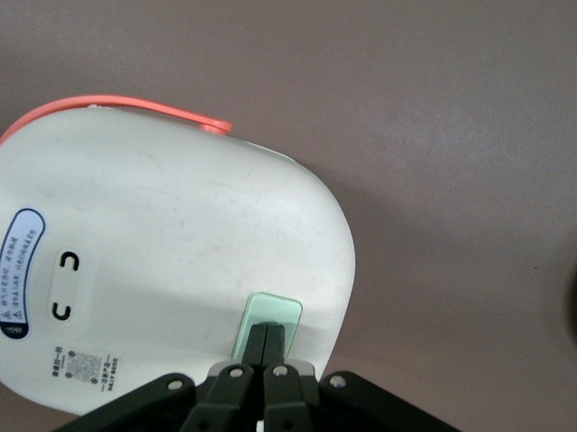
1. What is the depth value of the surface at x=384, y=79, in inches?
12.4 inches.
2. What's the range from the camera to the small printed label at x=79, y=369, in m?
0.163 metres.
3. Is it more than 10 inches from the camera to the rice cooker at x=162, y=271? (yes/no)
No.
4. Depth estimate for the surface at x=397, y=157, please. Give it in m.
0.329 metres.
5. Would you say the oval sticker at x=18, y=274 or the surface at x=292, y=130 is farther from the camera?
The surface at x=292, y=130.
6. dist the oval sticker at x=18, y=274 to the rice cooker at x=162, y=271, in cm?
6.5 centimetres.
